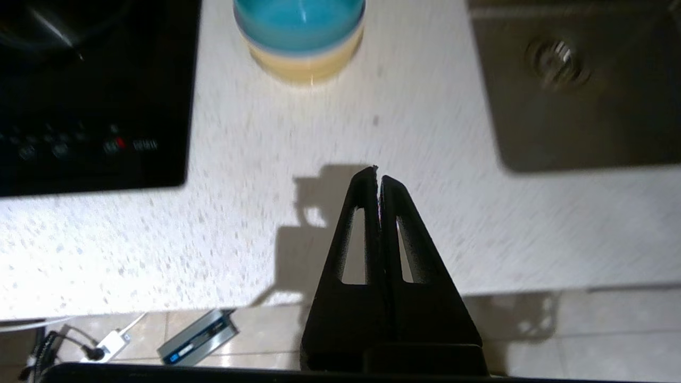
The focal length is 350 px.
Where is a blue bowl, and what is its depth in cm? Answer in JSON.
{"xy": [289, 25], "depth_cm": 29.0}
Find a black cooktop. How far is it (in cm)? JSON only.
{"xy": [98, 57], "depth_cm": 36.7}
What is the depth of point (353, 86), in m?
0.366
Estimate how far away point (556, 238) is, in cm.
30.9
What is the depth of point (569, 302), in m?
1.091
